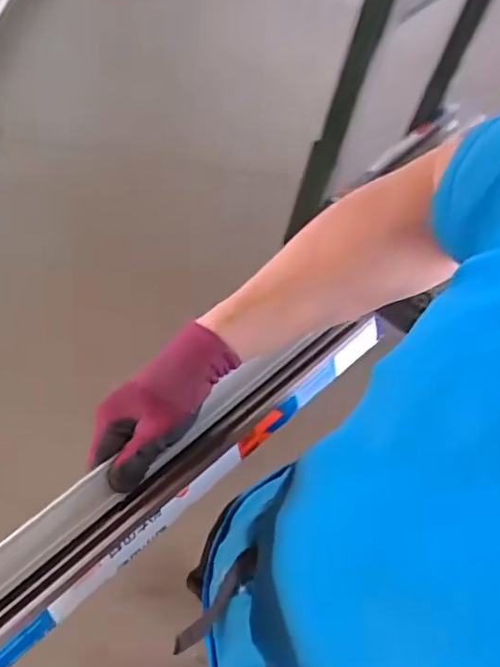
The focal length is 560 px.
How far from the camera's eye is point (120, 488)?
1.517 ft

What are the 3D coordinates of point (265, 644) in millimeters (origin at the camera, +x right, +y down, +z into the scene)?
(18, 258, 429)

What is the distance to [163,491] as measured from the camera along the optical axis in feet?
1.489

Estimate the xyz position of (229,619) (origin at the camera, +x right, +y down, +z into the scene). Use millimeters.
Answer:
(-15, 274, 498)

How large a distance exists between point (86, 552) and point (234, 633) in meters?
0.190

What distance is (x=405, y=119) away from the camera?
2234 millimetres

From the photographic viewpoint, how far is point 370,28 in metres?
1.692

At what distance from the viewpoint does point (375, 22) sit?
5.570 feet

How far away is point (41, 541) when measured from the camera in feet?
1.363

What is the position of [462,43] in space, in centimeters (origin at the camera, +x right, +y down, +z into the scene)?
(56.9, -77.6, 229.9)

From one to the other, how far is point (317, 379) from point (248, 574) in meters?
0.207

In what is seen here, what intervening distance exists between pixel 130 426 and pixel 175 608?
0.983 m

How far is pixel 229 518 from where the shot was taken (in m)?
0.653

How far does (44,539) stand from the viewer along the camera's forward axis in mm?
417

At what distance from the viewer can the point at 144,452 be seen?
18.52 inches
